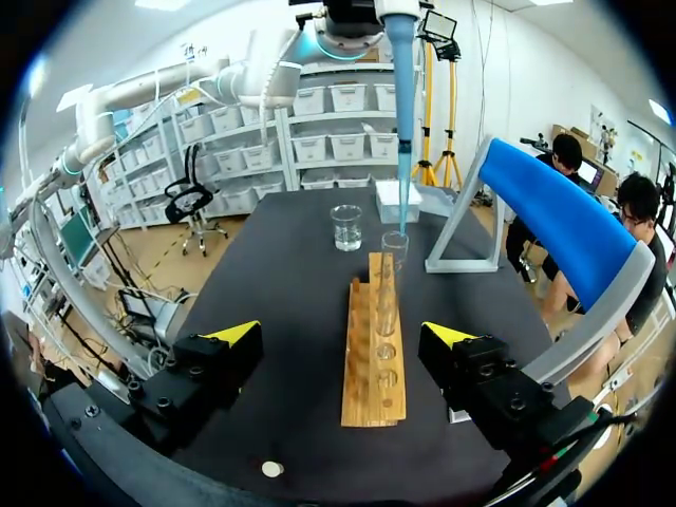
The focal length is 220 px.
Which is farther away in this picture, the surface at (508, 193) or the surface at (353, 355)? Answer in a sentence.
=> The surface at (353, 355) sits farther back.
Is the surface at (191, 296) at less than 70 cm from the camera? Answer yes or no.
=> no
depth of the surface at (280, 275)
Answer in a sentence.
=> I'd say 44.1 cm.
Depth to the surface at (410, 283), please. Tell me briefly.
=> About 39.8 cm.
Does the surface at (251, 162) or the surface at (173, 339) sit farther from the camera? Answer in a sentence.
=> I'd go with the surface at (251, 162).
